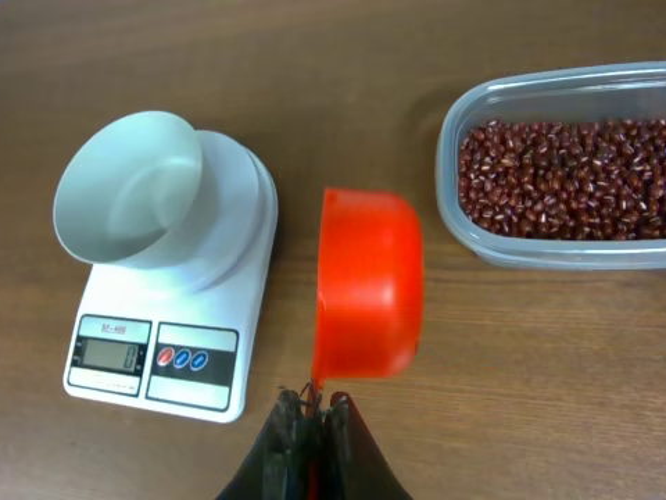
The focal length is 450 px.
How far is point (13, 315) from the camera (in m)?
0.408
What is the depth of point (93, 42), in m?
0.535
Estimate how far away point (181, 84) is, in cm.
46.4
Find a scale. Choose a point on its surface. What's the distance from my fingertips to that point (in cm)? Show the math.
Where the fingertips would meet: at (321, 415), depth ≈ 9.5 cm
Scale: at (169, 304), depth ≈ 33.8 cm
Ahead = object depth − fingertip depth = 33.8 − 9.5 = 24.3 cm
Right of the fingertips ≈ -11.4 cm
Down from the fingertips ≈ 0.7 cm
Straight-line distance = √(ahead² + right² + down²) = √(24.3² + (-11.4)² + 0.7²) = 26.9 cm
